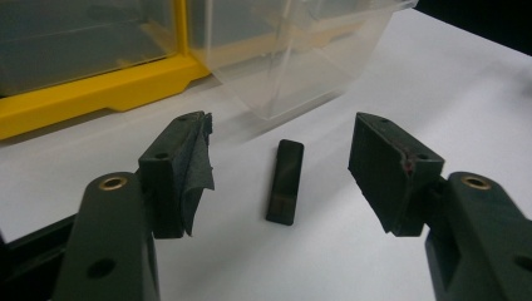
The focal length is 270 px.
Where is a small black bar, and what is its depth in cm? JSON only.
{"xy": [286, 182], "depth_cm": 17.0}
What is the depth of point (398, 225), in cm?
8.4
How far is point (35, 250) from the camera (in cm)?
6.2
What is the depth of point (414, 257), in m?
0.157
